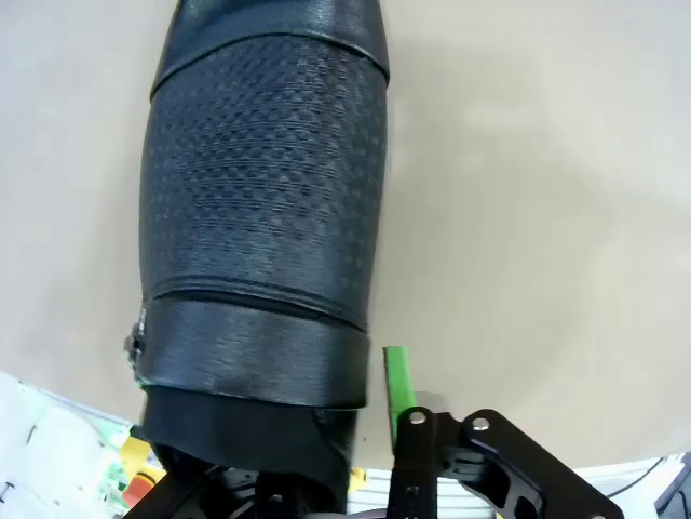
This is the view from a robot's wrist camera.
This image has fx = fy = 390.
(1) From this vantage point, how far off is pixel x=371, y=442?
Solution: 21.7 cm
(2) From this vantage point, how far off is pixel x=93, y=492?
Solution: 39.0 cm
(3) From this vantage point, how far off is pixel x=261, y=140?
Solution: 10.1 cm
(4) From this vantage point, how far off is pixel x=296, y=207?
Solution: 10.2 cm
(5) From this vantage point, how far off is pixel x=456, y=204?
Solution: 15.7 cm
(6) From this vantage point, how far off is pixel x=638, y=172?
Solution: 14.1 cm
